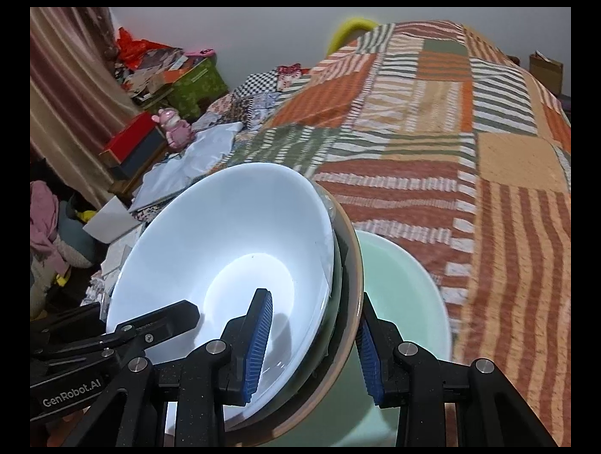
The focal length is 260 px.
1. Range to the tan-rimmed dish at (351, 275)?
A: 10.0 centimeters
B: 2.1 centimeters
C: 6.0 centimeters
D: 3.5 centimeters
A
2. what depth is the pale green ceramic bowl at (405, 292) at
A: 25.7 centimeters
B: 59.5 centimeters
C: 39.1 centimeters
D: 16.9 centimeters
D
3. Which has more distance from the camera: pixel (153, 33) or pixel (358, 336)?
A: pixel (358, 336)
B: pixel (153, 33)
B
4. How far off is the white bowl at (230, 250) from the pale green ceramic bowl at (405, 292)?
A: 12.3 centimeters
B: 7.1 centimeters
A
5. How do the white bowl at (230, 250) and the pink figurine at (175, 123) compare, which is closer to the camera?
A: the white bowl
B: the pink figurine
A
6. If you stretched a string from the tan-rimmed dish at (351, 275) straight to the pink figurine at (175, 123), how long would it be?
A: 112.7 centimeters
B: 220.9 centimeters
A
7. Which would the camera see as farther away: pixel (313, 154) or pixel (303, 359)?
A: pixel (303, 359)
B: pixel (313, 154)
B
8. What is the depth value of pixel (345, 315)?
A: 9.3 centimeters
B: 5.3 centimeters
A
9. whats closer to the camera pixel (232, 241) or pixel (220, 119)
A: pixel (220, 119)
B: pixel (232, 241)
B
